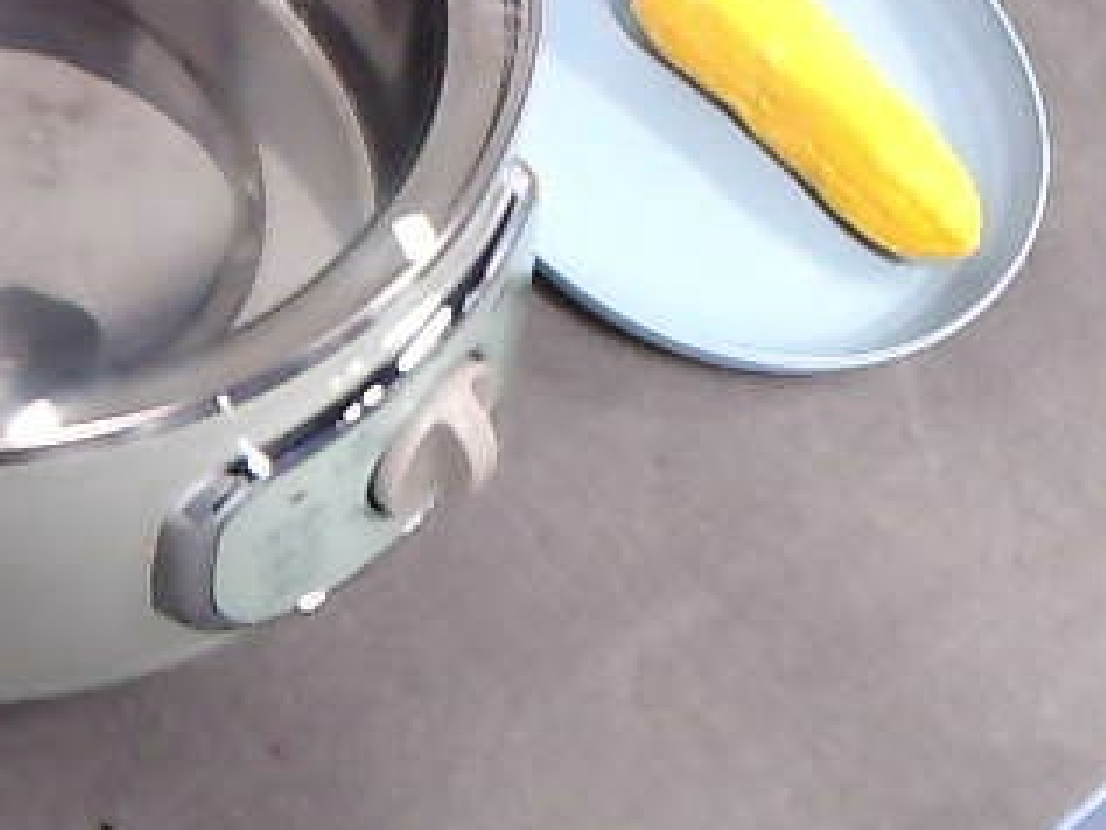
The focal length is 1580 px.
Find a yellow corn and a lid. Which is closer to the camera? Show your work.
Yellow corn: pixel (719, 1), depth ≈ 47.4 cm
Lid: pixel (57, 166), depth ≈ 39.0 cm
Comparison: 39.0 < 47.4
Closer: lid
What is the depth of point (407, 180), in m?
0.312
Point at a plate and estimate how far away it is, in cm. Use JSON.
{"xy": [680, 229], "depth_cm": 47.4}
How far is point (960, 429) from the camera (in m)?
0.482
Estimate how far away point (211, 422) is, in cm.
28.2
